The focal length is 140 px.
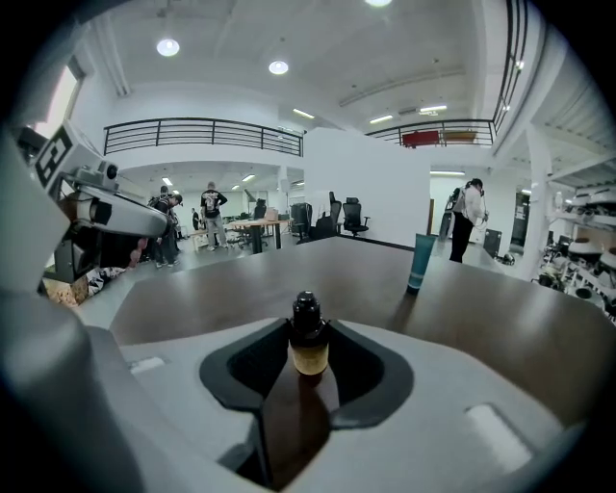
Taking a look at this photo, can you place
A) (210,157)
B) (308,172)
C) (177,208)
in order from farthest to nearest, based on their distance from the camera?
(177,208) > (308,172) > (210,157)

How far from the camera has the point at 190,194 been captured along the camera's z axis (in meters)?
5.461

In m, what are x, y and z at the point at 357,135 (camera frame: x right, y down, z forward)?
(1.193, -2.928, 3.043)

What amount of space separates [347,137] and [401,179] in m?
1.853

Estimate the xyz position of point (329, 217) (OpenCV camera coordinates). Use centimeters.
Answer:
(27.4, -47.8, 205.4)

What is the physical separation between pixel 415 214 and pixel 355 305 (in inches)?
134.17

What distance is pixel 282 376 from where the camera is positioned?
0.111 meters

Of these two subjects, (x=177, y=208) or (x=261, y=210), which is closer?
(x=261, y=210)

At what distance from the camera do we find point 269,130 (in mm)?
3971

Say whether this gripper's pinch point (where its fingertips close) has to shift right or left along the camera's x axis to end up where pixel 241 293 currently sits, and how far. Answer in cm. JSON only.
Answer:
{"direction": "left", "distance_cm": 12.1}

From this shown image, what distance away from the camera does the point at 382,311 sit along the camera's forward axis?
19.8 cm

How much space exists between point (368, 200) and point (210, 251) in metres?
4.169

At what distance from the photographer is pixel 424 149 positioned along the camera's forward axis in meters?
3.048

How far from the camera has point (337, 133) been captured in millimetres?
3406

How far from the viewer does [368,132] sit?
6.232 m

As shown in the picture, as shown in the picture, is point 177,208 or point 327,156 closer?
point 327,156

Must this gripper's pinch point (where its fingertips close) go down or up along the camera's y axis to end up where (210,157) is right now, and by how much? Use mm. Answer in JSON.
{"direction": "up", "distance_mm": 2464}

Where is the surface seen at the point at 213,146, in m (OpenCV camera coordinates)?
(-2.553, -2.714, 2.916)

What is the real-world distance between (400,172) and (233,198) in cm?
734.1

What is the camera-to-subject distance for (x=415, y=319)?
6.78 inches

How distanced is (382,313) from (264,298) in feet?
0.623

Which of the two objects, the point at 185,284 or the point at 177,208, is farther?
the point at 177,208

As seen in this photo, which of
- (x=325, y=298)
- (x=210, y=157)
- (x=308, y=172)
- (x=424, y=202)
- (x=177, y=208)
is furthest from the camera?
(x=177, y=208)

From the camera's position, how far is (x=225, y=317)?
185 millimetres

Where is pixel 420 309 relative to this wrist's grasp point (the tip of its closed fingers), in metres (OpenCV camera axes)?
(0.180, 0.041, 0.083)

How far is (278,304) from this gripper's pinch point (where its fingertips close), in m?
0.126

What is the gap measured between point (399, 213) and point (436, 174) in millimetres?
2829
